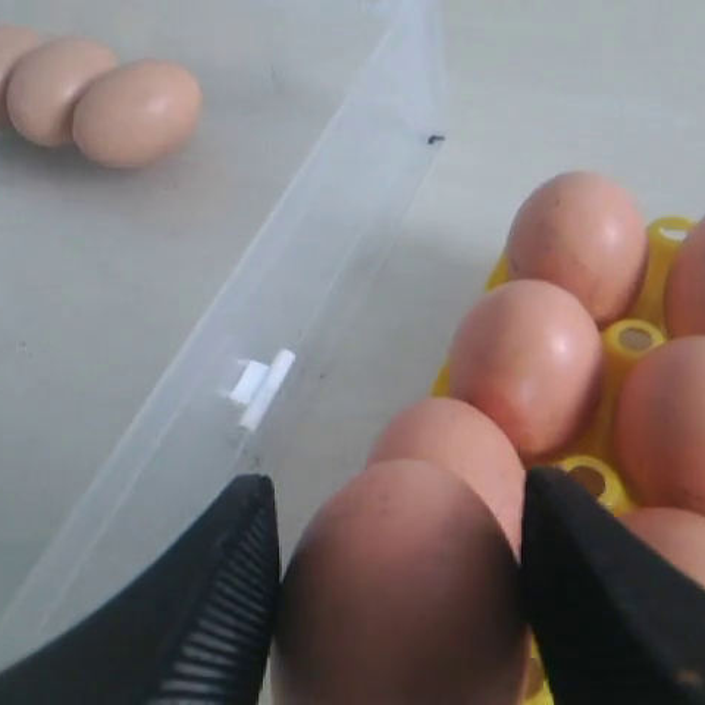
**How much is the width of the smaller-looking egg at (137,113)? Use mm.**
about 56 millimetres

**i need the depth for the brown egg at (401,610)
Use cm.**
about 8.6 centimetres

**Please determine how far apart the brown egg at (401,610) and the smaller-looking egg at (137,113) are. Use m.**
about 0.270 metres

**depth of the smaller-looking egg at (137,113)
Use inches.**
about 11.9 inches

